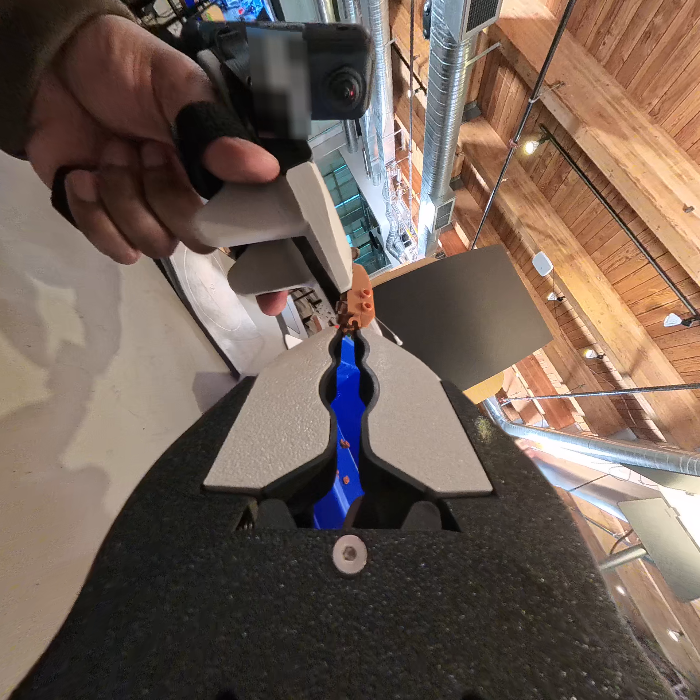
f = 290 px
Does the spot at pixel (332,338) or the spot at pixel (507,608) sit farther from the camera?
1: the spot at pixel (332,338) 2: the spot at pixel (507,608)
1: the spot at pixel (332,338)
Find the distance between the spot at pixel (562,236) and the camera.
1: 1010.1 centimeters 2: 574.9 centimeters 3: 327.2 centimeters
3: 327.2 centimeters
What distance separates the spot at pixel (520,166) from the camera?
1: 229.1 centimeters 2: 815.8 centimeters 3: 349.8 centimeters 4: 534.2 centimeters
3: 349.8 centimeters
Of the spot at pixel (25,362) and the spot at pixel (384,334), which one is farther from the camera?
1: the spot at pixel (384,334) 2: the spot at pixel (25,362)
1: the spot at pixel (384,334)
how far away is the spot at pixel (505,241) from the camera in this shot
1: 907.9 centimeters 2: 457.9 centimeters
2: 457.9 centimeters
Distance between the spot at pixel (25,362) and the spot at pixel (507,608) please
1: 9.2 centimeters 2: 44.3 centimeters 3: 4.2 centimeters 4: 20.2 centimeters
4: 20.2 centimeters
